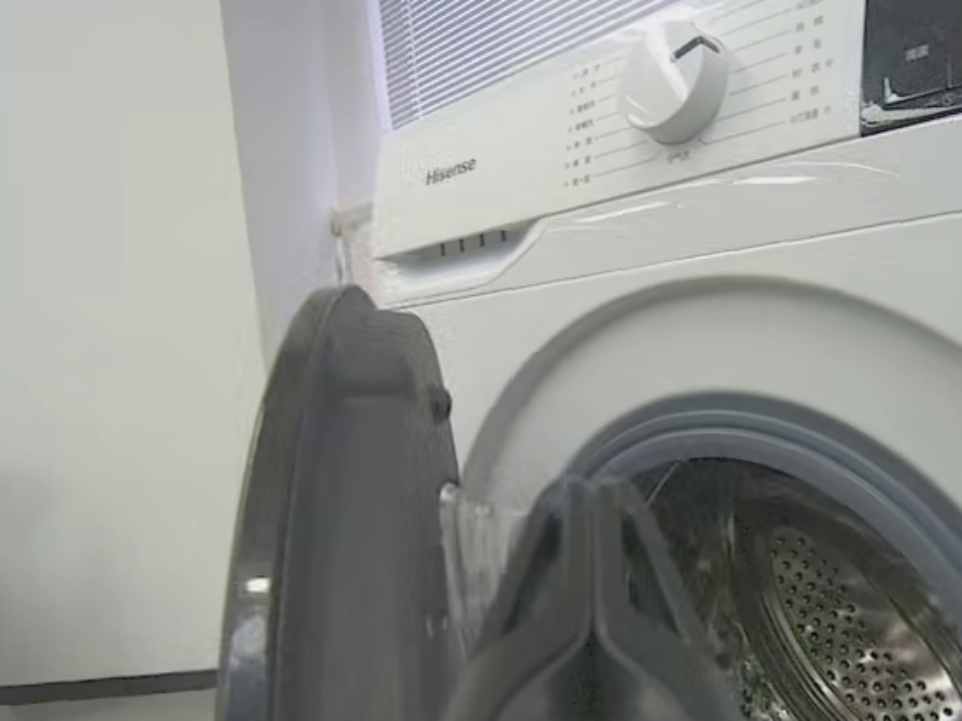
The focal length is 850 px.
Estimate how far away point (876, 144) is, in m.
0.341
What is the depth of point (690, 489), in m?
0.485
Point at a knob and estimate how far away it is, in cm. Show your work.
Pixel: (678, 59)
Edge pixels: (643, 130), (703, 33)
Apparent size = √((703 − 643)² + (130 − 33)²) = 114 px
True size ≈ 5.3 cm
Depth = focal length × true size ÷ apparent size = 850 × 5.3 ÷ 114 = 39.5 cm
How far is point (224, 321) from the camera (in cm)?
146.1
